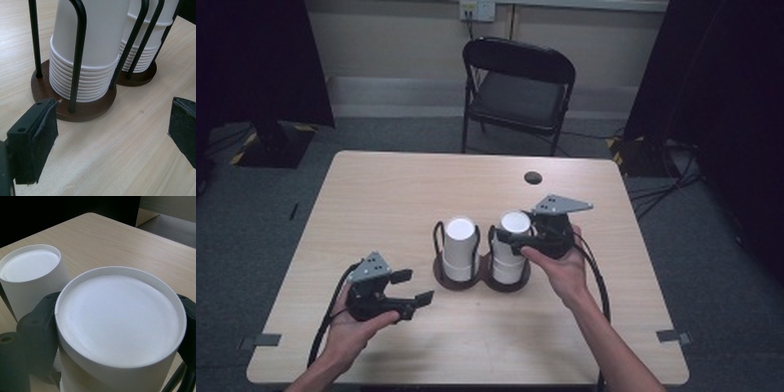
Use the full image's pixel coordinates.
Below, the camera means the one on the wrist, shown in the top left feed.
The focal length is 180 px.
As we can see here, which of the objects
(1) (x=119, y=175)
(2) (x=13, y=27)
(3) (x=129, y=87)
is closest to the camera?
(1) (x=119, y=175)

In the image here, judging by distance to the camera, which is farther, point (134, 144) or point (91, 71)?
point (134, 144)

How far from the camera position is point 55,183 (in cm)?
15.6

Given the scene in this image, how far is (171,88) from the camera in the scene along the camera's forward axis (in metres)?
0.280

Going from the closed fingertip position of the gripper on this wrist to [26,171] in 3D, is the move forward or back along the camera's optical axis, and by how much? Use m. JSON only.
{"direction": "back", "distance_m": 0.045}

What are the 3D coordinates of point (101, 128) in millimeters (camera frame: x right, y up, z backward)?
(4, -35, -203)

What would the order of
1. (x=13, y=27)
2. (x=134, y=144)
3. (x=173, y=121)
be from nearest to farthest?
(x=173, y=121), (x=134, y=144), (x=13, y=27)

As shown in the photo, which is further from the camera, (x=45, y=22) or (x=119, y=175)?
(x=45, y=22)

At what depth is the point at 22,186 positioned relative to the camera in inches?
5.84

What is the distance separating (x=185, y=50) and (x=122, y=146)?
0.286 m

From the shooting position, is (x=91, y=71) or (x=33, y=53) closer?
(x=91, y=71)

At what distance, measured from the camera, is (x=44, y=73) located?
22.5cm

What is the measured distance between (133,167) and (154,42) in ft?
0.524

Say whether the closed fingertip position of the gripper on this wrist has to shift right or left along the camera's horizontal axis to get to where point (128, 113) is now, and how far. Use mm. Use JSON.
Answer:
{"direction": "right", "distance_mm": 30}

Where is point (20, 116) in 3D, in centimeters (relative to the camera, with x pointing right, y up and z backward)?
(-8.4, -2.0, -19.0)

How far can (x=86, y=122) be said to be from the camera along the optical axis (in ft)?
0.667

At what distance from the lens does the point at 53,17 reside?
0.346m

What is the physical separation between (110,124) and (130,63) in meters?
0.093

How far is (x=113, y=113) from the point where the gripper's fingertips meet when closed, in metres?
0.108

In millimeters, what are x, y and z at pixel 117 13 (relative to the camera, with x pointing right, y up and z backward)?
(16, 69, -144)

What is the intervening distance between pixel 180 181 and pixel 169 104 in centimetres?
10.7

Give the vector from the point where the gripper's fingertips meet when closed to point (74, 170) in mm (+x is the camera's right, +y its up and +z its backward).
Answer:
(-31, -60, -53)

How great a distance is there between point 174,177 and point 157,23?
17.5 cm

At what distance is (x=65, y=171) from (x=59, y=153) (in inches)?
0.75

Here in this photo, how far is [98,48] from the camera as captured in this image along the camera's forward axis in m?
0.158

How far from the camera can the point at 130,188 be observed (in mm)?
167

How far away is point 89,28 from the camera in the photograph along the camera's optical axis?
0.469 ft
